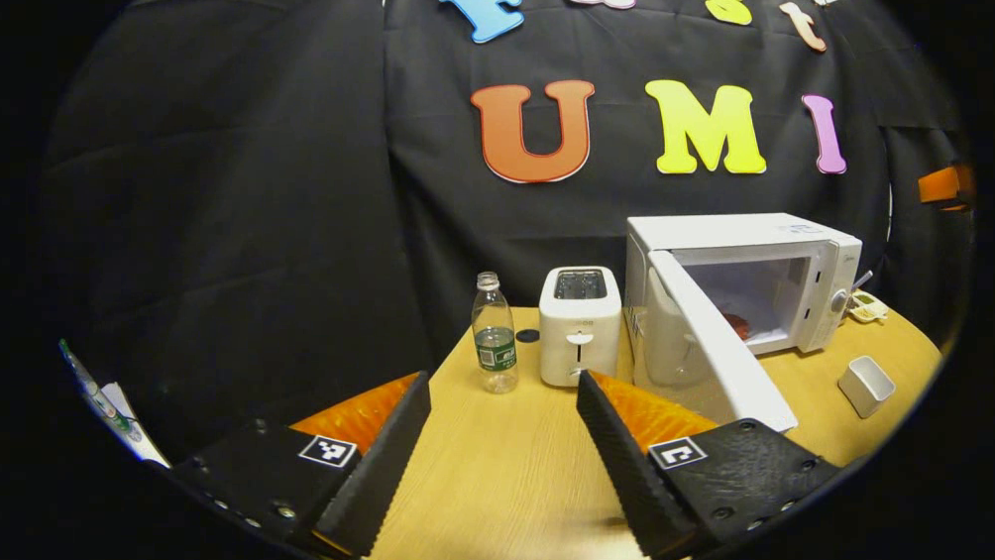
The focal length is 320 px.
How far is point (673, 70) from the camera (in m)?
0.65
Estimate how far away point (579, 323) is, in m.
0.39
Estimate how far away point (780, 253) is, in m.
0.33
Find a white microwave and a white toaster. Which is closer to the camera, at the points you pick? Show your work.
White microwave: at (780, 240), depth ≈ 34.0 cm
White toaster: at (579, 324), depth ≈ 39.3 cm
Depths: 34.0 < 39.3
Closer: white microwave
